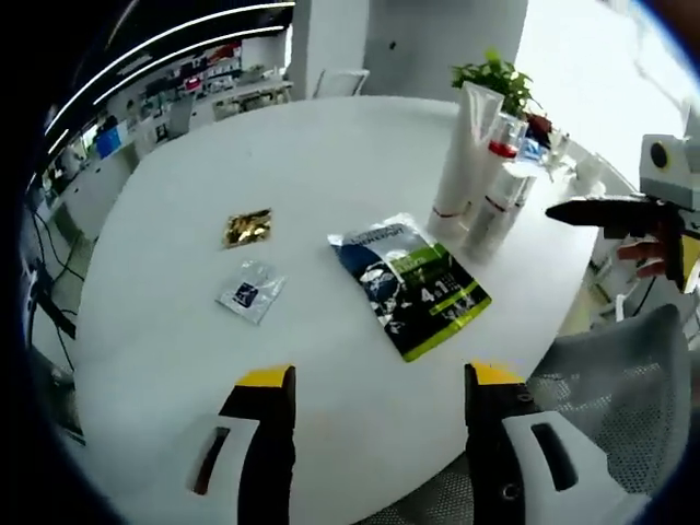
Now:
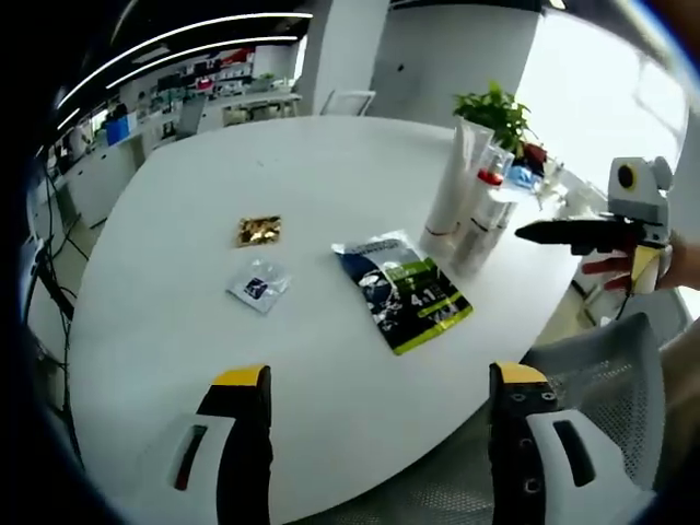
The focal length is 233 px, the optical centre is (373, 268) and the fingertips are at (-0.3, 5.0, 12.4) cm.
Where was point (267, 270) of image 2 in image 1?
[257, 272]
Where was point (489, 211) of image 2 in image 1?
[506, 188]
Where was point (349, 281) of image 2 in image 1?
[349, 278]
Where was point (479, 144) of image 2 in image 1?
[489, 112]
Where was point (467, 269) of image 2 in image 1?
[482, 254]
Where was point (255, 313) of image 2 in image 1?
[246, 323]
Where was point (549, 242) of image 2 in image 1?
[582, 224]
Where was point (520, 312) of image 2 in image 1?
[541, 299]
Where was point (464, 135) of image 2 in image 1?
[471, 101]
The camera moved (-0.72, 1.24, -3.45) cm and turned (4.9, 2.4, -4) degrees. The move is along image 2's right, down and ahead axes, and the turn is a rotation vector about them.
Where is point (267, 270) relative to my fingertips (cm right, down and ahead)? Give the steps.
Same point in image 1: (257, 272)
Lens distortion: small
With the camera's turn undone = (257, 272) rotated by (-4.9, -2.4, 4) degrees = (243, 284)
Disparity in x = 243 - 267 = -24 px
Pixels from centre = 243 - 373 = -130 px
Depth = (focal length * move right - pixels from centre * move ahead) / disparity = (233 * (-0.72) - (-130) * (-3.45)) / (-24) = (-167.76 - 448.5) / (-24) = -616.26 / (-24) = 25.7 cm
Right of the camera ~ -12.7 cm
Down from the camera ~ 0.2 cm
Offset = (right, down, depth) - fingertips = (-12.7, 0.2, 25.7) - (-0.3, 5.0, 12.4) = (-12.4, -4.8, 13.3) cm
Between the fingers? no
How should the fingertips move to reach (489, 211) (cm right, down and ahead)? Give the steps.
Same point in image 1: (506, 188)
Lens distortion: too large to triangulate
Estimated depth ~ 23.4 cm
Right of the camera ~ 13.2 cm
Down from the camera ~ -6.4 cm
Offset = (right, down, depth) - fingertips = (13.2, -6.4, 23.4) - (-0.3, 5.0, 12.4) = (13.5, -11.4, 11.0) cm
Between the fingers? no
